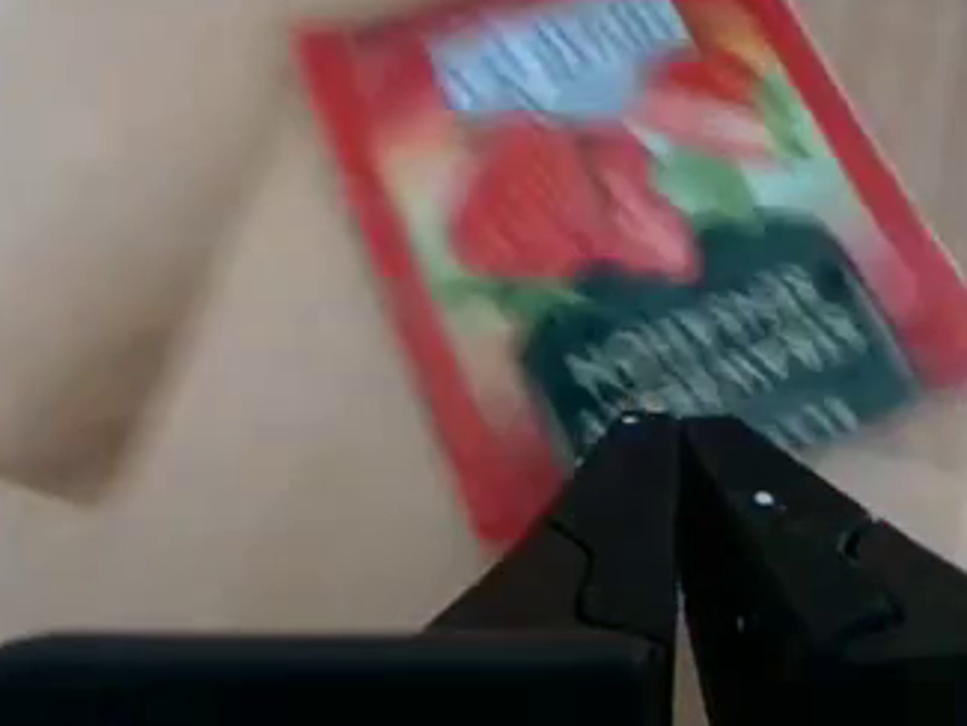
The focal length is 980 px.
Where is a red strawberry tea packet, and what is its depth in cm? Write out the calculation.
Location: (656, 248)
Opposite edges: (390, 299), (860, 128)
Apparent span = √((860 − 390)² + (299 − 128)²) = 500 px
Actual span ≈ 6.5 cm
Depth = focal length × actual span ÷ apparent span = 980 × 6.5 ÷ 500 = 12.7 cm
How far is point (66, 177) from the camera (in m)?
0.124
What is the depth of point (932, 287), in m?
0.121
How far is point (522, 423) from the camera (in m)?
0.113
